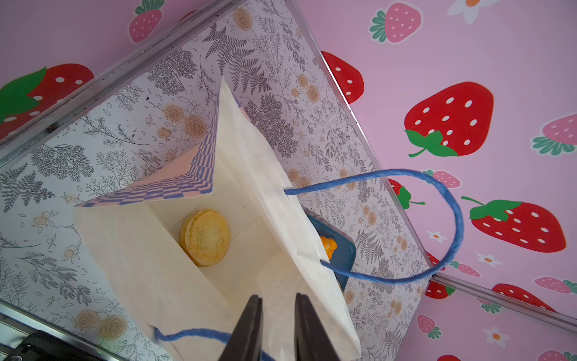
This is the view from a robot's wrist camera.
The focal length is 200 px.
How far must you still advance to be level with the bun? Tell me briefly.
20.7 cm more.
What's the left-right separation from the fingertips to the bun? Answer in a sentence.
I'd say 13.0 cm to the left.
